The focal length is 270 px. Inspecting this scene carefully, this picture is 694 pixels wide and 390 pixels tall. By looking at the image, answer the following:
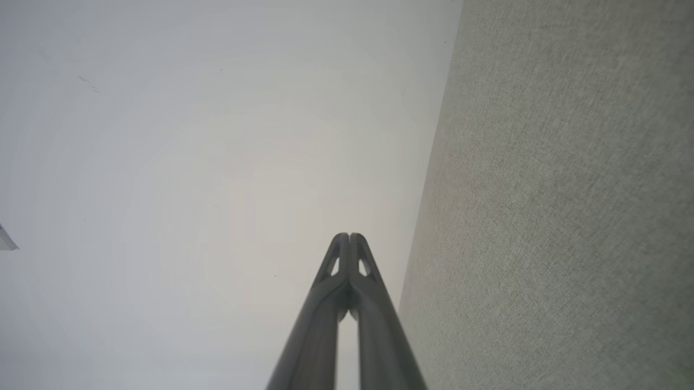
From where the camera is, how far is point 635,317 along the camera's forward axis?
0.116 meters

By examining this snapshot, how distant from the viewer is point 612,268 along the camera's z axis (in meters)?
0.127

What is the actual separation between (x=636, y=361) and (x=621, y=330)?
1.4 cm

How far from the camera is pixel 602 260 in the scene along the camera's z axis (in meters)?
0.132

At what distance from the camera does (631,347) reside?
117mm

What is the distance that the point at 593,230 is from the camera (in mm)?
136

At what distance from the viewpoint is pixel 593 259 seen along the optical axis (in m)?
0.136

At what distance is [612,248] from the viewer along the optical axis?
0.417ft

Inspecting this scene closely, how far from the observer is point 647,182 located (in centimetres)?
11.3

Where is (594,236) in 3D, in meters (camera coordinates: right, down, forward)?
(0.130, 0.022, 0.136)

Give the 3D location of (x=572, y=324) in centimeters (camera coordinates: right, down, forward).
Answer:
(12.9, 7.4, 14.7)

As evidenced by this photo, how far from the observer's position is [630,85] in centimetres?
11.7

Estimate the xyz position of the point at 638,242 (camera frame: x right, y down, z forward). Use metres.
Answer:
(0.134, 0.022, 0.116)
